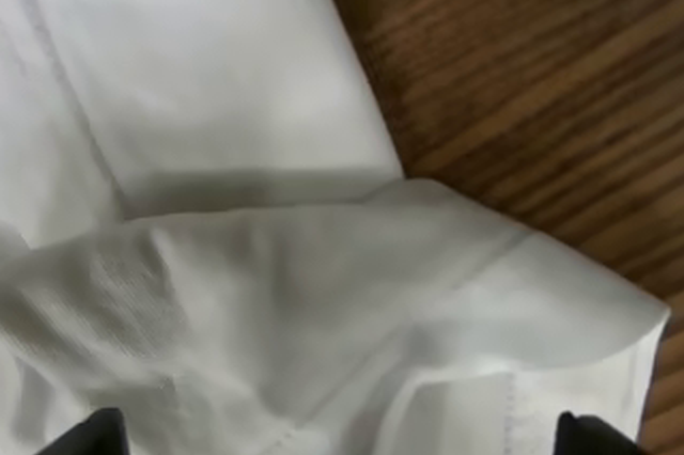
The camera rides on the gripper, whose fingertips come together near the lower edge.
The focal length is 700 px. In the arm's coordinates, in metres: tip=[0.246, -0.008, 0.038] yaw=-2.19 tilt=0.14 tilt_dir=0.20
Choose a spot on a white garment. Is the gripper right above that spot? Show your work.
White garment: at (114, 77)
Spot straight below the gripper: (371, 347)
Offset right in the picture ≈ -0.045 m
Offset up in the picture ≈ 0.043 m
Picture right, in the arm's axes = (cos(yaw), sin(yaw)) = (cos(-2.19), sin(-2.19)) = (-0.580, -0.814)
Picture up, in the arm's axes = (-sin(yaw), cos(yaw)) = (0.814, -0.580)
Move = offset right · picture right + offset up · picture up = -0.045 · (-0.580, -0.814) + 0.043 · (0.814, -0.580) = (0.061, 0.012) m
Target = tip + move = (0.246, -0.008) + (0.061, 0.012) = (0.307, 0.004) m
Distance to move = √(0.061² + 0.012²) = 0.062 m
Lined up (within 0.02 m)? 0.062 ≥ 0.02, so no
